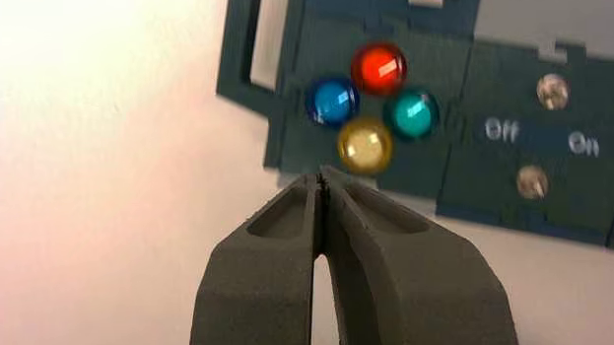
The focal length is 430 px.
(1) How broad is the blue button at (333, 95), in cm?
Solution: 3.0 cm
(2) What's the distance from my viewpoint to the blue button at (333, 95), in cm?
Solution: 24.7 cm
